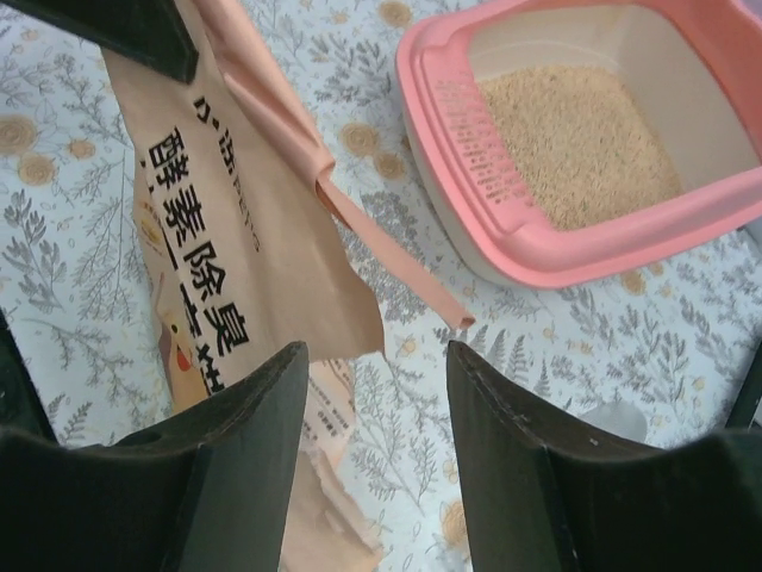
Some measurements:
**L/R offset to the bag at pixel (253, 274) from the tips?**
5.2 cm left

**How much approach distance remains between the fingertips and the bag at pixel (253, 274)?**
4.7 cm

